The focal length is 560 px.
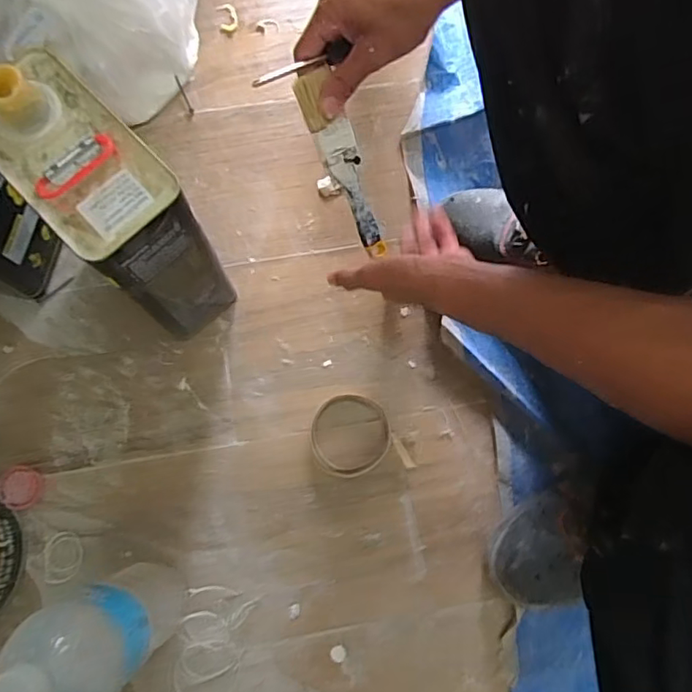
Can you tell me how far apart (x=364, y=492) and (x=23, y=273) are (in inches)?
16.81

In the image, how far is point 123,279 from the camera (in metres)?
0.432

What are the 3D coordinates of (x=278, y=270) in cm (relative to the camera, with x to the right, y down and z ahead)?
(-7.7, -8.7, 64.0)

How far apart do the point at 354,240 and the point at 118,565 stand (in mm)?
427

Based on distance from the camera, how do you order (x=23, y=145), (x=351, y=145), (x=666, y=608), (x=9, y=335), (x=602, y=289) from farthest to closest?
1. (x=9, y=335)
2. (x=351, y=145)
3. (x=23, y=145)
4. (x=602, y=289)
5. (x=666, y=608)

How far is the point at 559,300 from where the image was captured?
1.206ft

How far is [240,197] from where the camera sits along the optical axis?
2.146ft

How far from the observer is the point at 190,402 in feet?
1.988

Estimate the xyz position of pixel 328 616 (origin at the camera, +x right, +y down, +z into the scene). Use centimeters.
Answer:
(-1.8, 27.5, 56.7)

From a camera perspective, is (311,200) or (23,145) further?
(311,200)

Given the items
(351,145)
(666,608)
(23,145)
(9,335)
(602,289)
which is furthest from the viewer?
(9,335)

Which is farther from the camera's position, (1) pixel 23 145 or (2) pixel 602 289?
(1) pixel 23 145

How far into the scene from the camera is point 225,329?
623 millimetres

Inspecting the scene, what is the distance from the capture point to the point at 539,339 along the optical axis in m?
0.373

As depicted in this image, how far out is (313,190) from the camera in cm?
65.9

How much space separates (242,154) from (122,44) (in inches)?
6.61

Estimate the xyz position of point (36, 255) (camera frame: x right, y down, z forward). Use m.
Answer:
(-0.323, -0.094, 0.586)

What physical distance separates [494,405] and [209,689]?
403mm

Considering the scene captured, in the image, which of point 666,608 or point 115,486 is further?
point 115,486

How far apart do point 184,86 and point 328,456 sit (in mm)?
478

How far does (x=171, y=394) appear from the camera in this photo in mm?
607

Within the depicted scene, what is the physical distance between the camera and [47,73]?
0.418 m

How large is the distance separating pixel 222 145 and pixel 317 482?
410 mm
